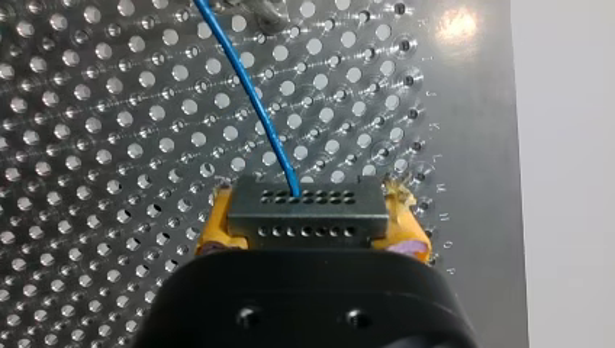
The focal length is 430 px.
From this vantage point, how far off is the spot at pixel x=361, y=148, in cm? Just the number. 27.2
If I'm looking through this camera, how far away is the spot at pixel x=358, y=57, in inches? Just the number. 10.1
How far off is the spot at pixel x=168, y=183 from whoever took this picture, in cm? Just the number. 27.8
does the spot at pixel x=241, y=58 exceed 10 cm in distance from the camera Yep
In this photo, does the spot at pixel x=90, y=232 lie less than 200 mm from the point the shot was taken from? Nope
